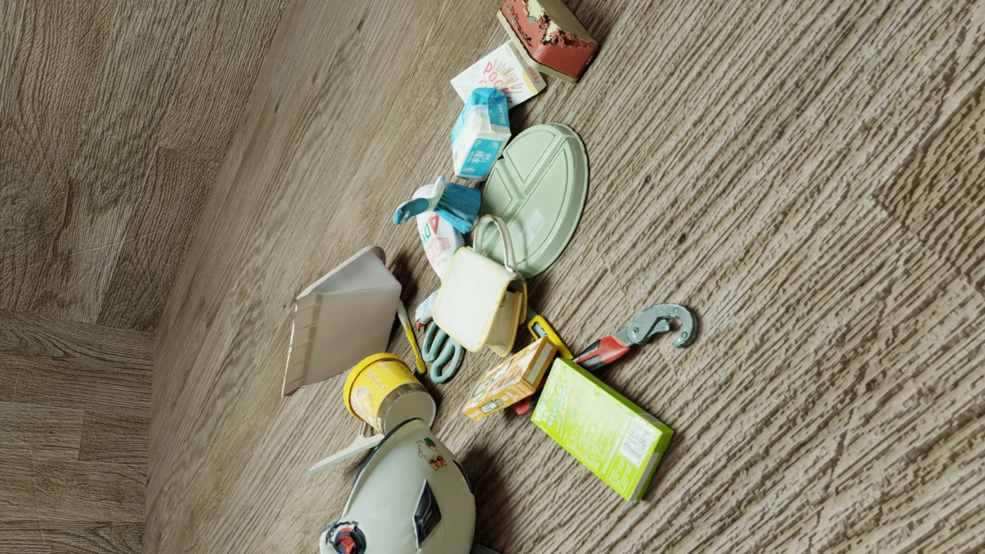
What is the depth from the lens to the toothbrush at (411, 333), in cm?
121.6
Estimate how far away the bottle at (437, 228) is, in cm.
113.7
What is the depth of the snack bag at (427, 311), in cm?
115.7
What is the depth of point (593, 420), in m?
0.752
